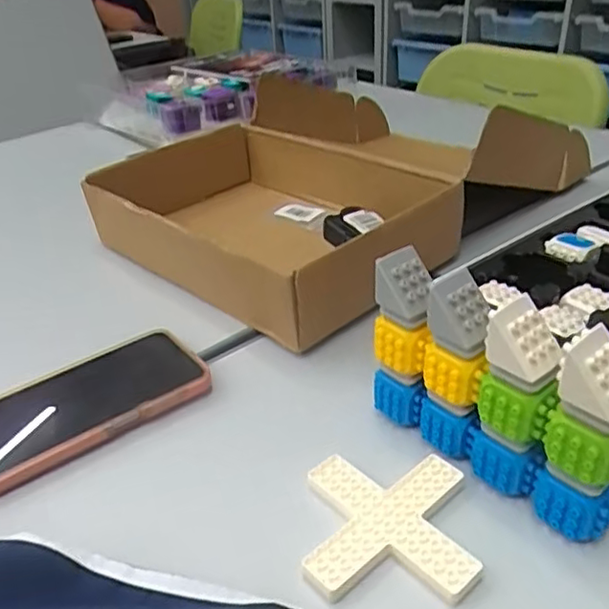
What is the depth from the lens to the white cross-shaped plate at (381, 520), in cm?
32.6
